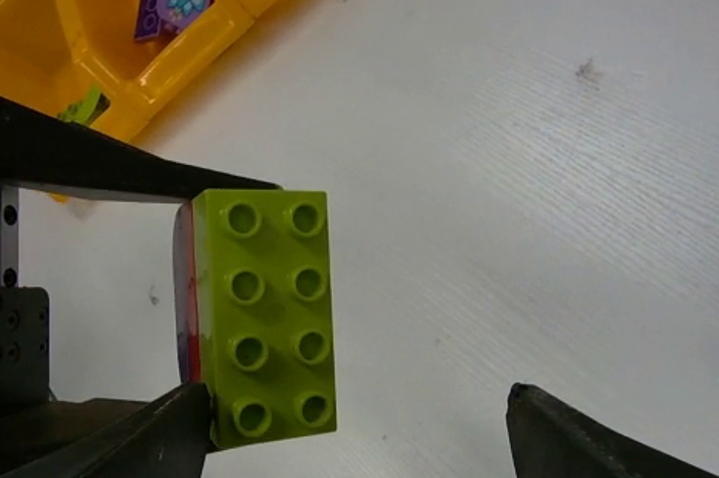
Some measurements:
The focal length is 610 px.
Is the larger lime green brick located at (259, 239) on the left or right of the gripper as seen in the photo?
My answer: left.

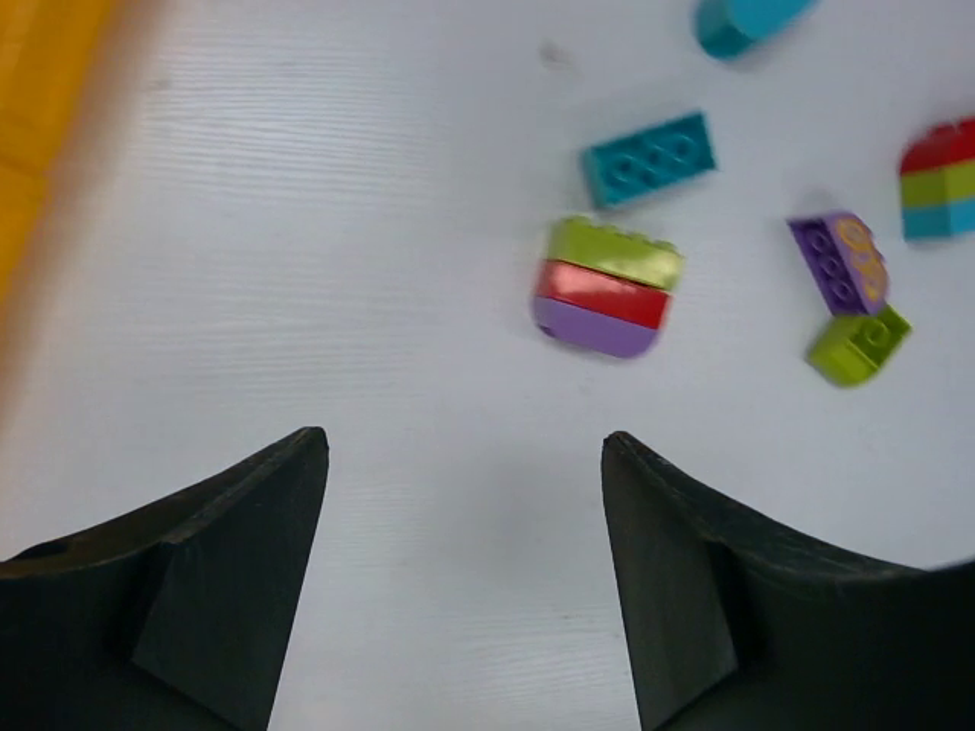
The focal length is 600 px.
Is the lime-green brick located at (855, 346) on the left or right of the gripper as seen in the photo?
My answer: right.

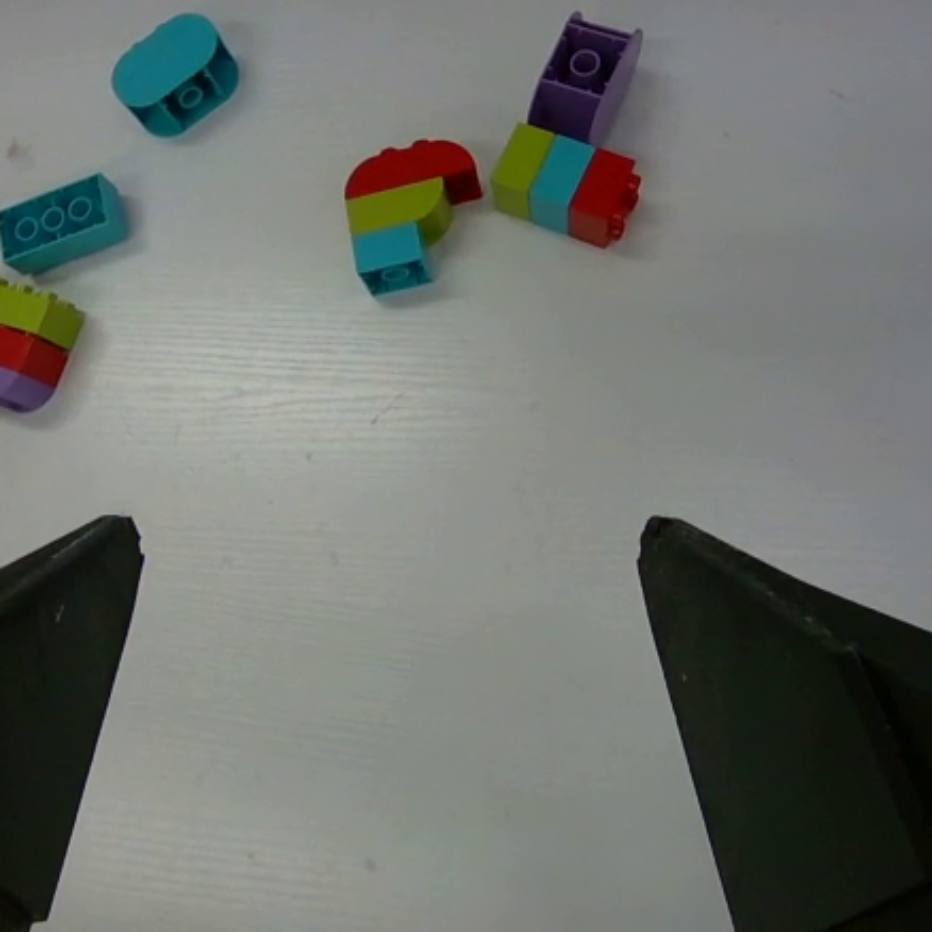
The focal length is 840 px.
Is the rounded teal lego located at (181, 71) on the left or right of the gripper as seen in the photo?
My answer: left.

